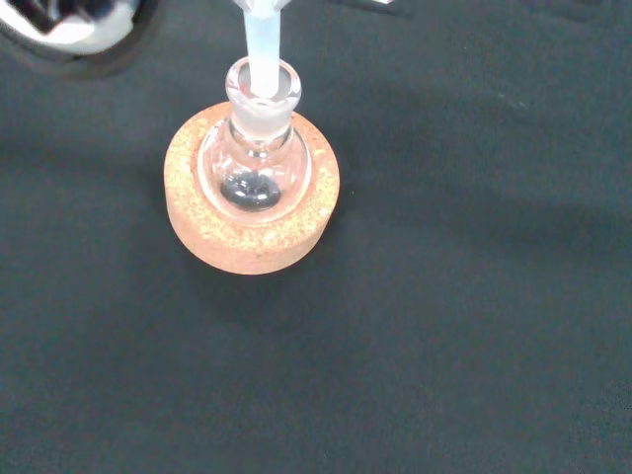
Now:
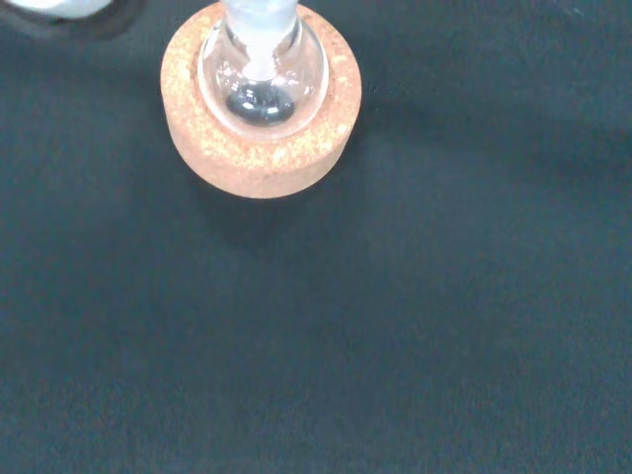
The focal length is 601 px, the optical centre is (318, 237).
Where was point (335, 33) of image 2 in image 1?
[315, 130]
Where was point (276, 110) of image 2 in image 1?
[265, 196]
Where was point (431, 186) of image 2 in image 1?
[402, 259]
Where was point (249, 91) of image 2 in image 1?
[243, 181]
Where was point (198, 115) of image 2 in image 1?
[198, 203]
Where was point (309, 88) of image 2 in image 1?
[294, 178]
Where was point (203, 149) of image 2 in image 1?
[202, 233]
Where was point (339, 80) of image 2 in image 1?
[320, 170]
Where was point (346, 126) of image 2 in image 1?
[327, 210]
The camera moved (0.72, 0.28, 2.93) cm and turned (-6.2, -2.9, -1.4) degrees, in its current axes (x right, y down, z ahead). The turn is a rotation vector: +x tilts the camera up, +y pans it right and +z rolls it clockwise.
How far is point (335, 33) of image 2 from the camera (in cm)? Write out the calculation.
In image 1: (315, 130)
Lens distortion: small
Without the rotation = (315, 130) rotated by (6.2, 2.9, 1.4) degrees = (349, 61)
Parallax in y = 61 - 33 = 28 px
Pixels from centre = 61 - 237 = -176 px
Depth = (focal length × move down - pixels from centre × move ahead) / parallax = (601 × 0.28 - (-176) × 2.93) / 28 = (168.28 - (-515.68)) / 28 = 683.96 / 28 = 24.4 cm
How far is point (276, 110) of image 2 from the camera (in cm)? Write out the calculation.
In image 1: (265, 196)
Lens distortion: small
Without the rotation = (265, 196) rotated by (6.2, 2.9, 1.4) degrees = (297, 129)
Parallax in x = 297 - 276 = 21 px
Pixels from centre = 297 - 318 = -21 px
Depth = (focal length × move right - pixels from centre × move ahead) / parallax = (601 × 0.72 - (-21) × 2.93) / 21 = (432.72 - (-61.53)) / 21 = 494.25 / 21 = 23.5 cm
